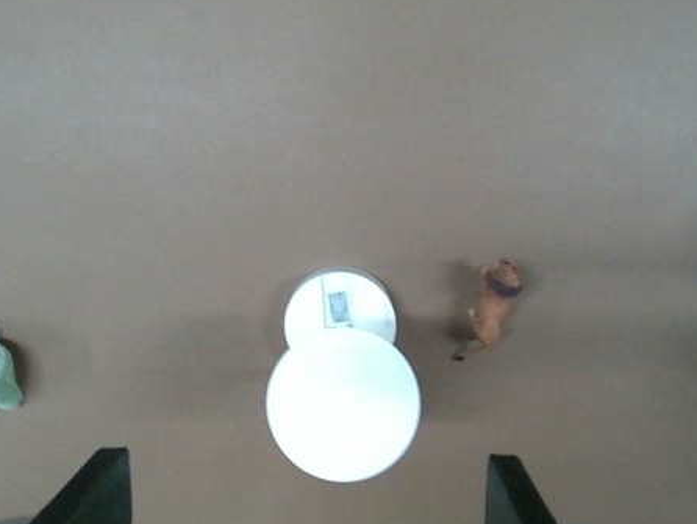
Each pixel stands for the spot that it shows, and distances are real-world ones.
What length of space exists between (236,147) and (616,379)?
0.50 m

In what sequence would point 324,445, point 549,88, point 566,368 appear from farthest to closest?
1. point 566,368
2. point 549,88
3. point 324,445

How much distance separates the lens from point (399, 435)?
18.17 inches

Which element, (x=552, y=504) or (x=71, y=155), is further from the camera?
(x=552, y=504)

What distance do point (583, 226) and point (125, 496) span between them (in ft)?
1.99

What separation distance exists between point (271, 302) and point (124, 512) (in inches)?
20.67

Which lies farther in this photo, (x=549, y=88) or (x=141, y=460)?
(x=141, y=460)

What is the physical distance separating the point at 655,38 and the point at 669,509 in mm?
537

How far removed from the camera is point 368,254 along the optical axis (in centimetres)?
66.3

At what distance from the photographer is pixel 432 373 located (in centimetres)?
68.6

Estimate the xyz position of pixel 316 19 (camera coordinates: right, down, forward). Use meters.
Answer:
(-0.033, -0.250, 0.622)

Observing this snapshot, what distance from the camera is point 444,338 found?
0.68 metres

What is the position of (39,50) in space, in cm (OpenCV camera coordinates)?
(-32.1, -22.0, 62.4)

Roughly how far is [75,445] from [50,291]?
0.595 ft

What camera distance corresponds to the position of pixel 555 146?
64.7cm

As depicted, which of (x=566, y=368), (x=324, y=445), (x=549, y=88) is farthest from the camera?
(x=566, y=368)

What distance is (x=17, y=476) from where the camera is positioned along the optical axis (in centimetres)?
70.1

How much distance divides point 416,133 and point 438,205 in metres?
0.08

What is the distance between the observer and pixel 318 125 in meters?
0.64

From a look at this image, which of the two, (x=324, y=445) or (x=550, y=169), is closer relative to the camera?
(x=324, y=445)

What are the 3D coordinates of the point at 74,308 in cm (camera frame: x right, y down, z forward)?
(-30.4, 5.2, 66.9)

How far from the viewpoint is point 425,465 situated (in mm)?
704

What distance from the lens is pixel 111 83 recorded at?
0.63 m
